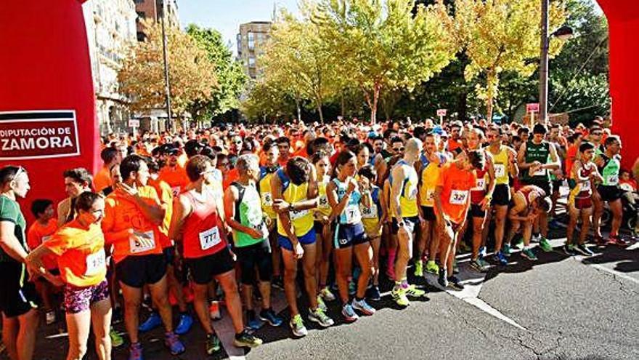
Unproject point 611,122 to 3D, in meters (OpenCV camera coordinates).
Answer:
(6.20, -1.22, 9.62)

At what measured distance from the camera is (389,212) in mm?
5438

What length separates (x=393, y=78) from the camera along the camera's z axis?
65.7ft

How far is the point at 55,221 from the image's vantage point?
487cm

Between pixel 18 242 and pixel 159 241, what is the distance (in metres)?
1.11

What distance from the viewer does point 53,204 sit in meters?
5.78

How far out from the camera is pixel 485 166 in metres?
6.20

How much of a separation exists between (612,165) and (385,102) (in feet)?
90.4

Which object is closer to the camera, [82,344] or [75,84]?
[82,344]

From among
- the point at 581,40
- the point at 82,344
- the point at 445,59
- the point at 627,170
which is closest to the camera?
the point at 82,344

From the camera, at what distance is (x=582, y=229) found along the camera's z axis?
7.13 m

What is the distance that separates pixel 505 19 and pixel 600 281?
45.7 feet

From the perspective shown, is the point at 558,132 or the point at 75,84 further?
the point at 558,132

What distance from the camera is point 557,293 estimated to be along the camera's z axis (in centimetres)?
559

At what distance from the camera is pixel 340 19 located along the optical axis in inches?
793

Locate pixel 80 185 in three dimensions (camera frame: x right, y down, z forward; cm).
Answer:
(-225, 5, 426)

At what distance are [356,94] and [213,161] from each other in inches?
1258

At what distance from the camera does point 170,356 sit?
4449 millimetres

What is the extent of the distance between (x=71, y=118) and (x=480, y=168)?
5.31 meters

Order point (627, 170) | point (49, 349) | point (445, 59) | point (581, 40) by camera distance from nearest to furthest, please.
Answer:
point (49, 349) → point (627, 170) → point (445, 59) → point (581, 40)

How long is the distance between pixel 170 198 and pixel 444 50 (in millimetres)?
19276

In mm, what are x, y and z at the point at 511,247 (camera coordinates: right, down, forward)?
(3127, 1100, 7363)

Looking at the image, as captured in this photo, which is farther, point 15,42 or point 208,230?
point 15,42
